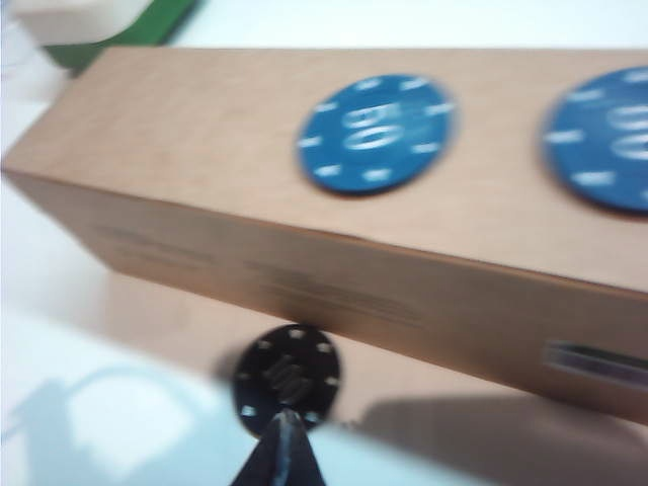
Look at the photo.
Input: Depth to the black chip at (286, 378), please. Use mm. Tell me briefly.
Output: The black chip at (286, 378) is at a depth of 159 mm.
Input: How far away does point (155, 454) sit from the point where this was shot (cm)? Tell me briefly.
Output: Point (155, 454) appears at a camera distance of 16.0 cm.
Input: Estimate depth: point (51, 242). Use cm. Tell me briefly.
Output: From the lens, point (51, 242) is about 23.5 cm away.
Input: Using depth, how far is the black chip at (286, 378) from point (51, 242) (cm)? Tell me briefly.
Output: Measured point to point, the black chip at (286, 378) and point (51, 242) are 15.5 cm apart.
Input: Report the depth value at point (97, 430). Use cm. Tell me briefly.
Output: In this image, the depth of point (97, 430) is roughly 17.1 cm.
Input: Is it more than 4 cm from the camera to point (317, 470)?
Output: yep
